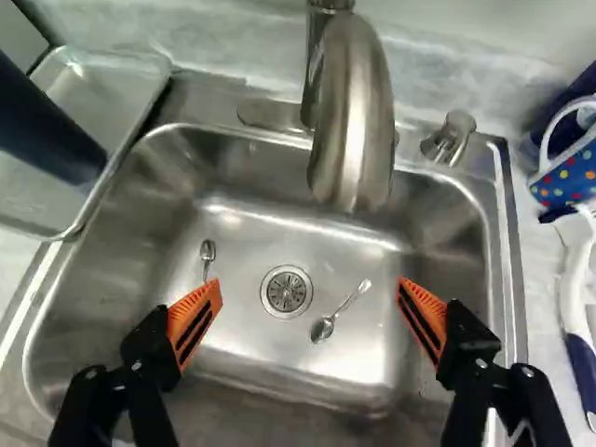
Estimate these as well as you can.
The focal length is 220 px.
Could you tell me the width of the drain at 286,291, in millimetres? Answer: ~115 millimetres
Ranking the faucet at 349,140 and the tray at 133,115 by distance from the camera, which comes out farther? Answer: the tray
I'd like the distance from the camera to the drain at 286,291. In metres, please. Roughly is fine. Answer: ~0.48 metres
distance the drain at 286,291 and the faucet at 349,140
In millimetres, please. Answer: ~417 millimetres
